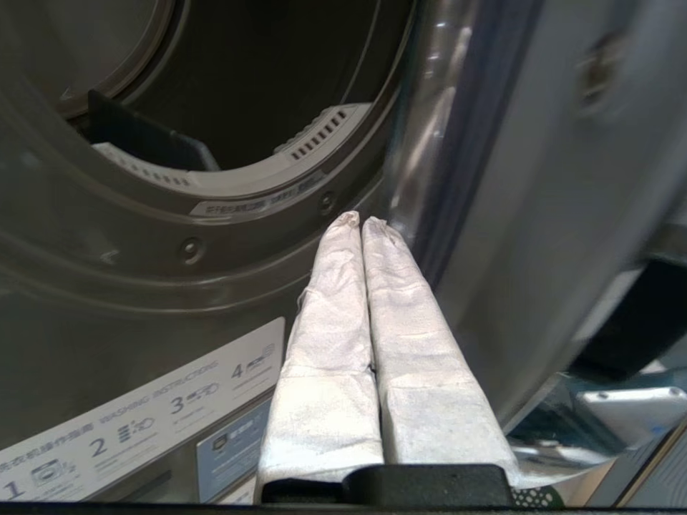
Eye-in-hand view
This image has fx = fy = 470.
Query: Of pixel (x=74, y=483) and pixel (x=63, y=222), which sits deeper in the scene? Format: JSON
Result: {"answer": "pixel (x=74, y=483)"}
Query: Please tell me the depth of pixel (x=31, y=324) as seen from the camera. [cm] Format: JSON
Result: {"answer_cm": 28.6}
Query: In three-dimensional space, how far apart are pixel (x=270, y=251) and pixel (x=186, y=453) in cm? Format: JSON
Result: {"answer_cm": 21.7}
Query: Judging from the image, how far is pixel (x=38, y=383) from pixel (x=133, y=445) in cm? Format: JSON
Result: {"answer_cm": 12.1}
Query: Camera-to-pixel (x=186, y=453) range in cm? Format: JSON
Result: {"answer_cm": 45.2}
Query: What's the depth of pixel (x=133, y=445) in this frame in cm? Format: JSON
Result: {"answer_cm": 39.1}
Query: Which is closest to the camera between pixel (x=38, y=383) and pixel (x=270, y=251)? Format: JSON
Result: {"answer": "pixel (x=38, y=383)"}
